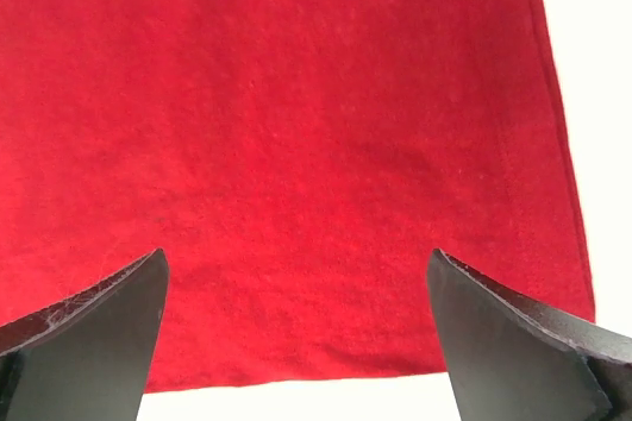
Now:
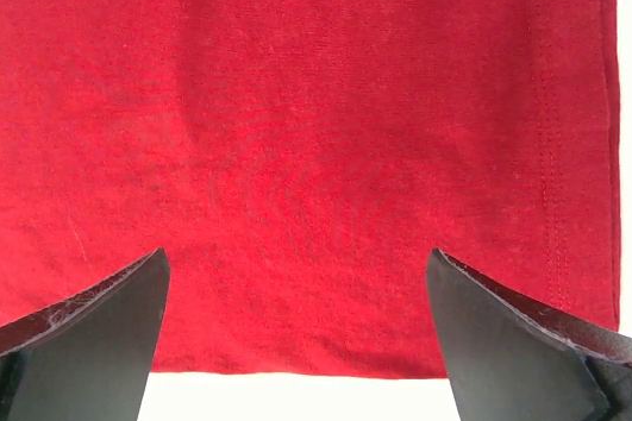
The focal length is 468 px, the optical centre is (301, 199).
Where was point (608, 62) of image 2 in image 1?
[547, 67]
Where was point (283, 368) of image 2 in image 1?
[291, 376]
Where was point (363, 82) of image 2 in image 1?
[334, 106]
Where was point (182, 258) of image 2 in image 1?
[190, 281]
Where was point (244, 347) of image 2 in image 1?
[254, 361]
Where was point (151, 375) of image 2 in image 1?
[171, 395]
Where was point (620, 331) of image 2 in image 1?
[597, 312]
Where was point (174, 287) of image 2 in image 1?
[185, 309]
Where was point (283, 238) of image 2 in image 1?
[279, 254]
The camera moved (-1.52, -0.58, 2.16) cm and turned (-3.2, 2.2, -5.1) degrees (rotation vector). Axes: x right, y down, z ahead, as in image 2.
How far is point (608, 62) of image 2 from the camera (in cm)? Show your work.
Same point in image 1: (547, 67)
Lens distortion: small
With the camera's turn undone = (547, 67) rotated by (3.2, -2.2, 5.1) degrees = (540, 63)
Parallax in x = 540 − 608 = -68 px
Pixels from centre = 540 − 301 = 239 px
Depth = (focal length × move right − pixels from centre × move ahead) ÷ parallax = (468 × (-1.52) − 239 × 2.16) ÷ (-68) = (-711.36 − 516.24) ÷ (-68) = -1227.6 ÷ (-68) = 18.1 cm
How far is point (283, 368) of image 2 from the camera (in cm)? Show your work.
Same point in image 1: (291, 376)
Lens distortion: small
With the camera's turn undone = (291, 376) rotated by (3.2, -2.2, 5.1) degrees = (259, 345)
Parallax in x = 259 − 283 = -24 px
Pixels from centre = 259 − 301 = -42 px
Depth = (focal length × move right − pixels from centre × move ahead) ÷ parallax = (468 × (-1.52) − (-42) × 2.16) ÷ (-24) = (-711.36 − (-90.72)) ÷ (-24) = -620.64 ÷ (-24) = 25.9 cm
